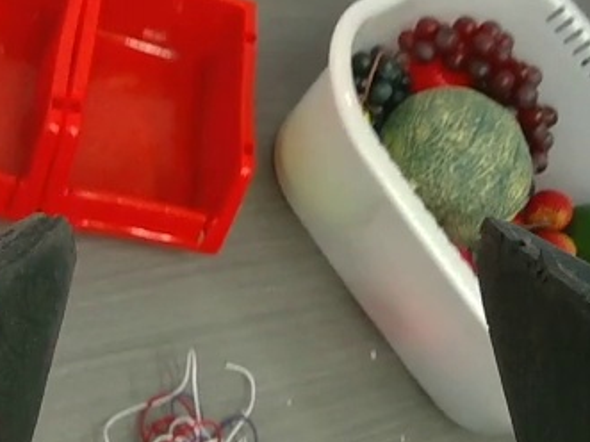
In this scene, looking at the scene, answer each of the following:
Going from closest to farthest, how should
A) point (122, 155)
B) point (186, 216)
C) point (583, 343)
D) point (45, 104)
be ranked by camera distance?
point (583, 343) → point (45, 104) → point (186, 216) → point (122, 155)

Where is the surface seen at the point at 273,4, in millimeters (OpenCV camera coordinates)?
(-19, -192, 605)

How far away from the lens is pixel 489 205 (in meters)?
0.499

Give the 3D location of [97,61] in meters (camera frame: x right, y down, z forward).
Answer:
(-0.145, -0.117, 0.503)

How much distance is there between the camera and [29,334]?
126 mm

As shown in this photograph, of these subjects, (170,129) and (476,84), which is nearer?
(170,129)

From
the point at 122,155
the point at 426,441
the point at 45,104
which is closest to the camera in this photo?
the point at 45,104

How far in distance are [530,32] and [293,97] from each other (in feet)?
0.679

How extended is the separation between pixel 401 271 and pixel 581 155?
252 millimetres

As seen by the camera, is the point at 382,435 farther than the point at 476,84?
No

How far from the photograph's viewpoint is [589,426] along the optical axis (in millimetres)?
100

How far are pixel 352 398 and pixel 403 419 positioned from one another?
4.5 centimetres

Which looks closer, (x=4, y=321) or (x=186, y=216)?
(x=4, y=321)

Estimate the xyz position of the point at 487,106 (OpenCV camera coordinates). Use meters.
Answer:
(0.141, -0.084, 0.507)

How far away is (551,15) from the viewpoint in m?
0.562

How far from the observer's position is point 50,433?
416 mm

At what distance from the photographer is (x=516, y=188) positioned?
0.503 m

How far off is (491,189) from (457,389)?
14.0 cm

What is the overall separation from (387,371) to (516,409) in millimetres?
418

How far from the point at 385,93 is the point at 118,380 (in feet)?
0.913

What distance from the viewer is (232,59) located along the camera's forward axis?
491 millimetres

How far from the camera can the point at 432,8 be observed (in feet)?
1.796

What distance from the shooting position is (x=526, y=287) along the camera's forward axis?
0.397ft
